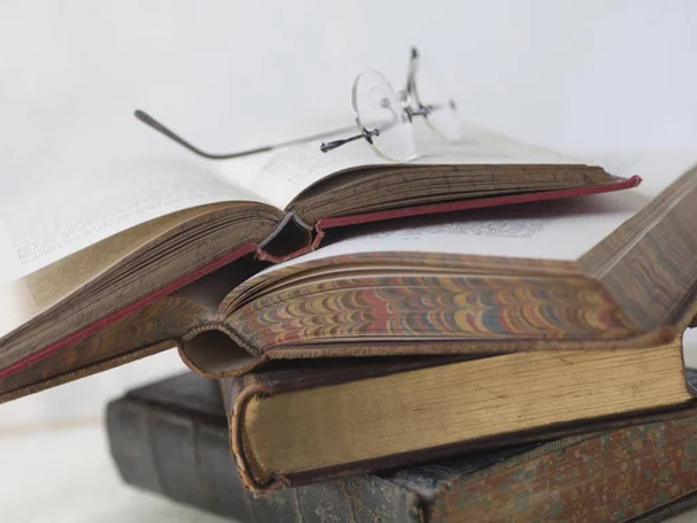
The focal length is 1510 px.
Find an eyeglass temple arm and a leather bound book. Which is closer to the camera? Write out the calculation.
Eyeglass temple arm: at (225, 156), depth ≈ 73.4 cm
Leather bound book: at (199, 234), depth ≈ 59.5 cm
Comparison: 59.5 < 73.4
Closer to the camera: leather bound book
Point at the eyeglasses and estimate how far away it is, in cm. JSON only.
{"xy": [369, 118], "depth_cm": 68.4}
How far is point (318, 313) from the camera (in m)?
0.571
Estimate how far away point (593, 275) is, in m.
0.519
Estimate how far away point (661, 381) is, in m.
0.581
